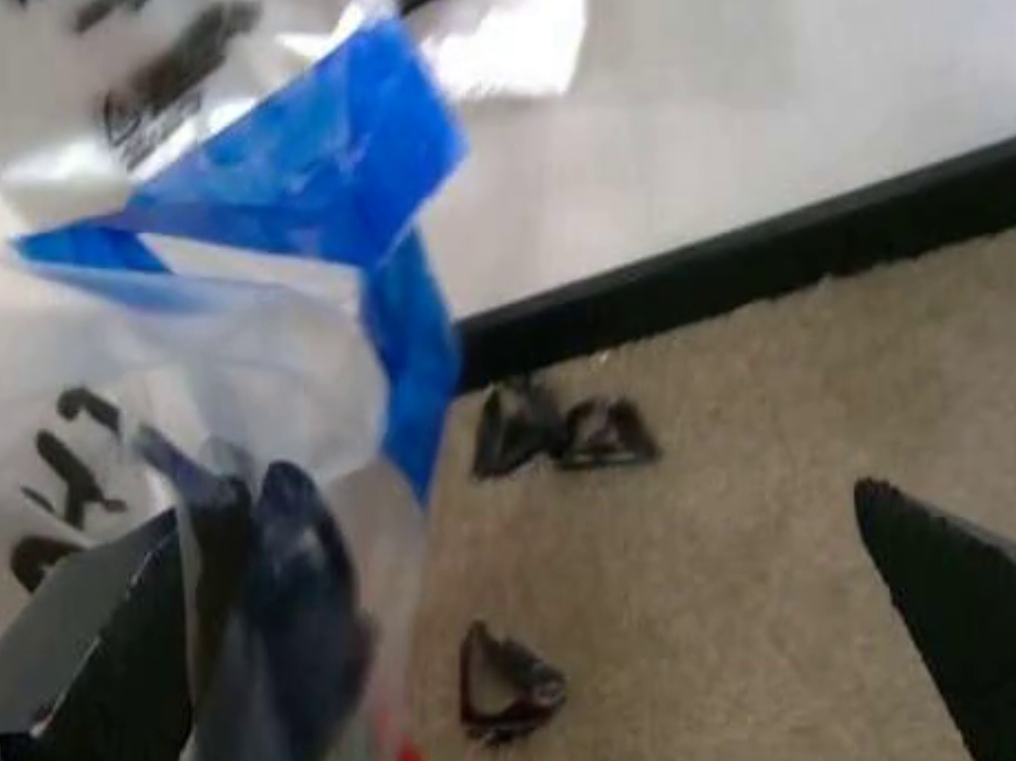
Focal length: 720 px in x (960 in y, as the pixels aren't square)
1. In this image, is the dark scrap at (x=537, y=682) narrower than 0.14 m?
yes
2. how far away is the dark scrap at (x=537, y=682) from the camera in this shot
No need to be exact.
0.44 m
